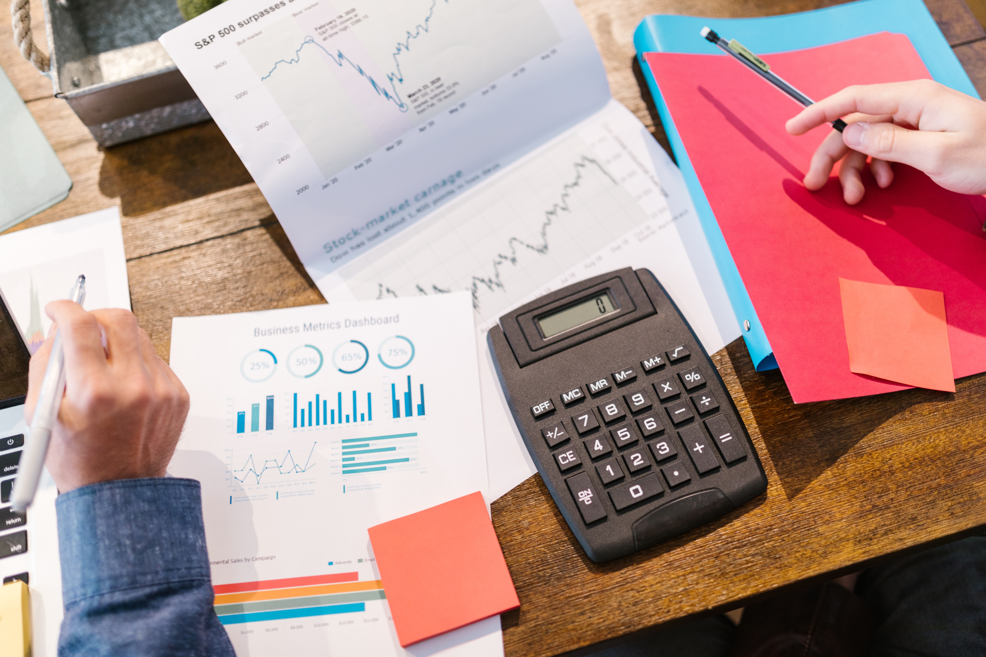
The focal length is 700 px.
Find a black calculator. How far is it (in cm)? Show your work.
Position in the image: (623, 412)
Edges: (548, 296), (696, 526)
Apparent size = √((696 - 548)² + (526 - 296)²) = 274 px
Physical size ≈ 17.7 cm
Distance = focal length · physical size / apparent size = 700 · 17.7 / 274 = 45.2 cm
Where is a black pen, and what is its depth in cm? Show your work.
Position in the image: (760, 69)
Edges: (702, 28), (844, 127)
Apparent size = √((844 - 702)² + (127 - 28)²) = 173 px
Physical size ≈ 12.7 cm
Distance = focal length · physical size / apparent size = 700 · 12.7 / 173 = 51.4 cm
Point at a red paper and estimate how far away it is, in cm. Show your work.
Position in the image: (443, 569)
Edges: (401, 644), (482, 496)
Apparent size = √((482 - 401)² + (644 - 496)²) = 169 px
Physical size ≈ 10.4 cm
Distance = focal length · physical size / apparent size = 700 · 10.4 / 169 = 43.1 cm
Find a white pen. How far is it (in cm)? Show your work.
Position in the image: (43, 418)
Edges: (18, 512), (81, 276)
Apparent size = √((81 - 18)² + (512 - 276)²) = 244 px
Physical size ≈ 12.7 cm
Distance = focal length · physical size / apparent size = 700 · 12.7 / 244 = 36.4 cm
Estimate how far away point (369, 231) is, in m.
0.530
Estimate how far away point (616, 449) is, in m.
0.442
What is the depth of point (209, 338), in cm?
49.2
